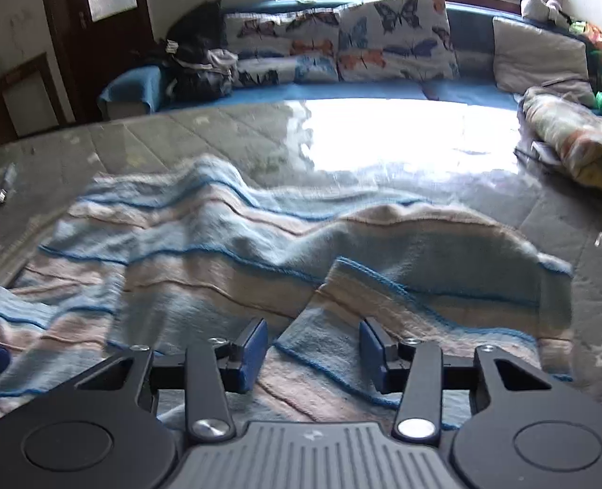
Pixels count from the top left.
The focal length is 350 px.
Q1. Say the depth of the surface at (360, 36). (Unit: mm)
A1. 1472 mm

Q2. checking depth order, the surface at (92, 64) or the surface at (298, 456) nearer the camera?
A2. the surface at (298, 456)

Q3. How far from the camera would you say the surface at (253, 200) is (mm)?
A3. 257 mm

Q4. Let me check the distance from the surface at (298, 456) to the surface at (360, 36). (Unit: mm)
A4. 1784 mm

